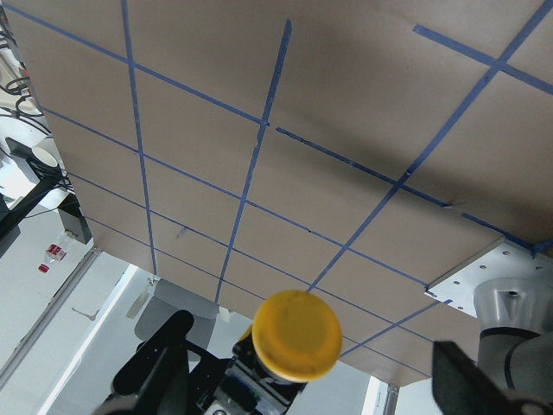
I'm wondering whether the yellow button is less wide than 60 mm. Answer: yes
